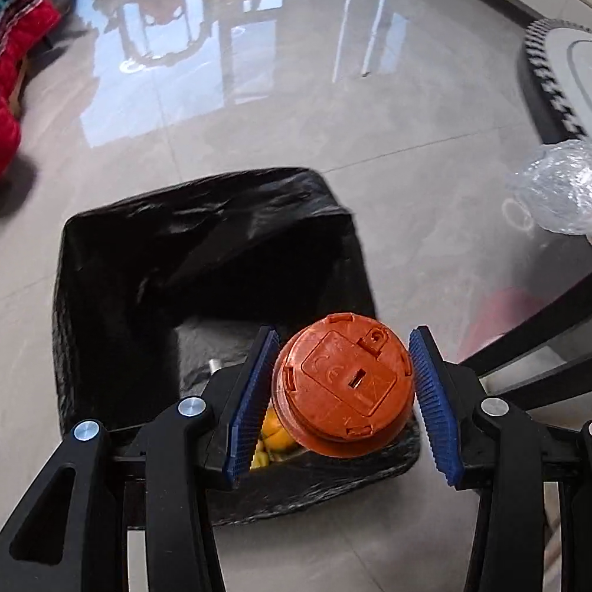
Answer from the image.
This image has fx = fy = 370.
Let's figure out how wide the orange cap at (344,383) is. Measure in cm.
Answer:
about 3.7cm
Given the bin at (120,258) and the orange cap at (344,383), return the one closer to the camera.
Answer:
the orange cap
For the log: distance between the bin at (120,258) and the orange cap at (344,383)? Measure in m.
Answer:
about 0.413m
